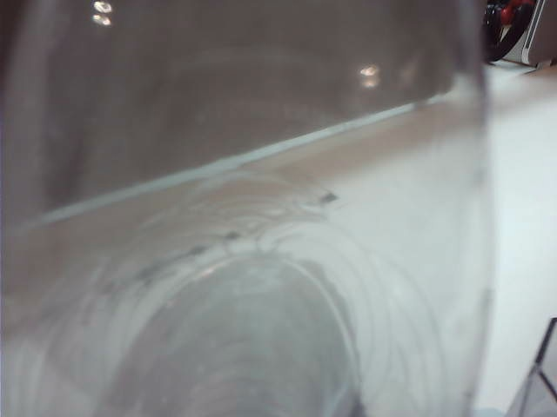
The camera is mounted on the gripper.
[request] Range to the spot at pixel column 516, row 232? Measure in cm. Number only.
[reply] 39.8
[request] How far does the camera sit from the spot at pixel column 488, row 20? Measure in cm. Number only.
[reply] 91.0
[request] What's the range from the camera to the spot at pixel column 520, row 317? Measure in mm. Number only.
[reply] 308
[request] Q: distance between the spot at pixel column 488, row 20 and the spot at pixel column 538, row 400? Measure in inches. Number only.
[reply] 38.7
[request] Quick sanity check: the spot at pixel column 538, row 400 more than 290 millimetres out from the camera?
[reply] Nope.
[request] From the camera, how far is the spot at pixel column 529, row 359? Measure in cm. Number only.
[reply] 27.7
